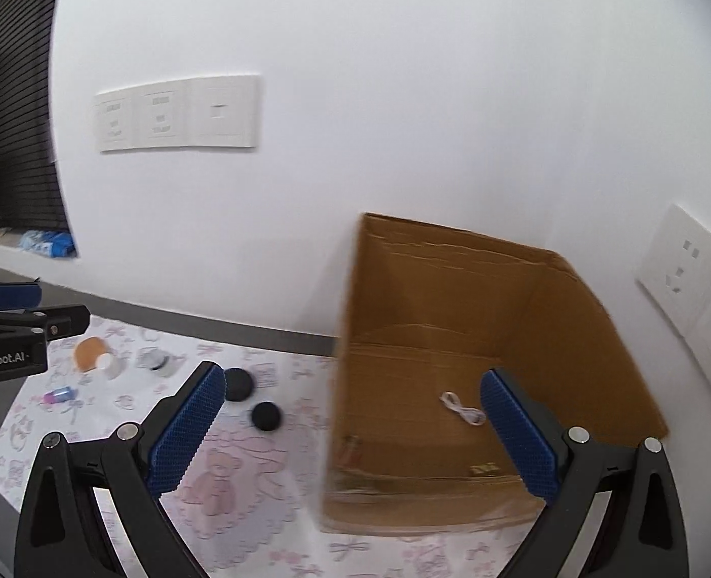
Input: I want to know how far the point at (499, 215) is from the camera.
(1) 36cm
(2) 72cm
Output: (1) 36cm
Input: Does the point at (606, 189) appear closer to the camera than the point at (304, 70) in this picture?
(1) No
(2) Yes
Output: (1) No
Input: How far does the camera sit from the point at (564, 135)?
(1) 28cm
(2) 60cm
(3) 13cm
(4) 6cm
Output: (1) 28cm
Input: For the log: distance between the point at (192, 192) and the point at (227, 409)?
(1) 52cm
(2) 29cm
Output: (2) 29cm
